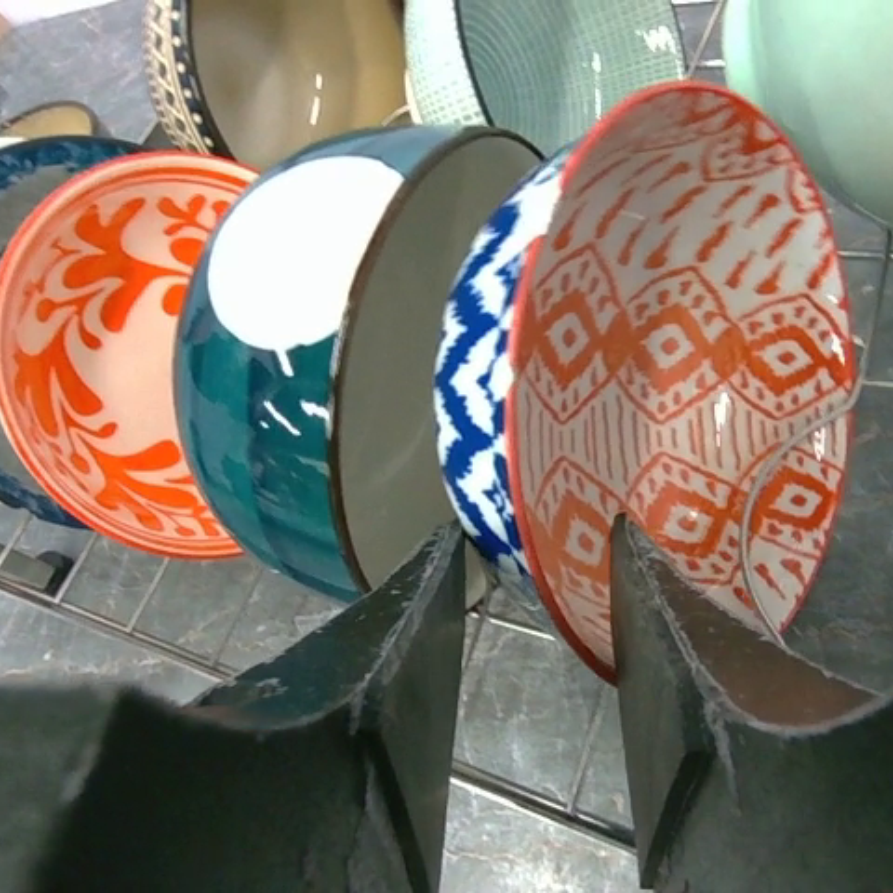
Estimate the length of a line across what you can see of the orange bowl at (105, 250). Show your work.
True size: about 9.7 cm
Edge pixels: (109, 536), (122, 158)
Apparent size = sqrt((122 - 109)^2 + (536 - 158)^2) = 378 px
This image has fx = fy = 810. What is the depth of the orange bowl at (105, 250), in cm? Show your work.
Distance = focal length * true size / apparent size = 810 * 9.7 / 378 = 20.8 cm
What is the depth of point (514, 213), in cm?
12.8
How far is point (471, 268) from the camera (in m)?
0.130
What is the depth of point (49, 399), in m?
0.207
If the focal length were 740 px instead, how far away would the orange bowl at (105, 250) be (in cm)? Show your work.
Distance = focal length * true size / apparent size = 740 * 9.7 / 378 = 19.0 cm
